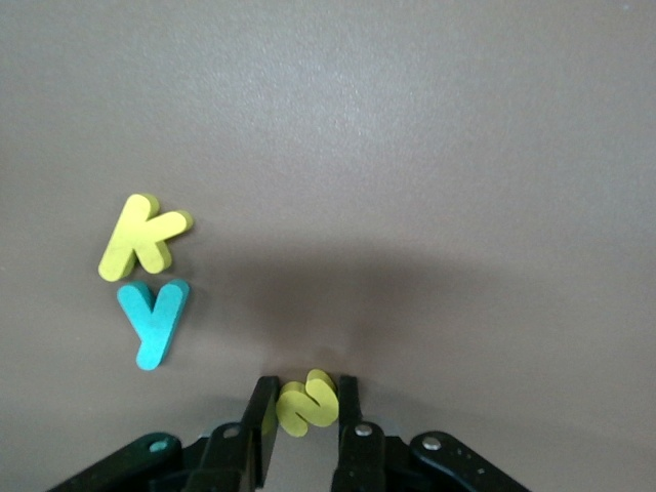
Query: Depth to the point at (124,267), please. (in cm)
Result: It's roughly 14.0 centimetres from the lens.
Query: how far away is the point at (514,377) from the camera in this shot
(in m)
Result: Close to 0.157 metres.
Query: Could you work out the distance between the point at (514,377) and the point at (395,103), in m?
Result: It comes to 0.116 metres.
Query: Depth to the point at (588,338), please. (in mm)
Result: 156 millimetres or so.
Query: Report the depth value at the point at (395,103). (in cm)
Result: The camera is 14.0 centimetres from the point at (395,103).
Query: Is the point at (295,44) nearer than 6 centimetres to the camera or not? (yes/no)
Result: no
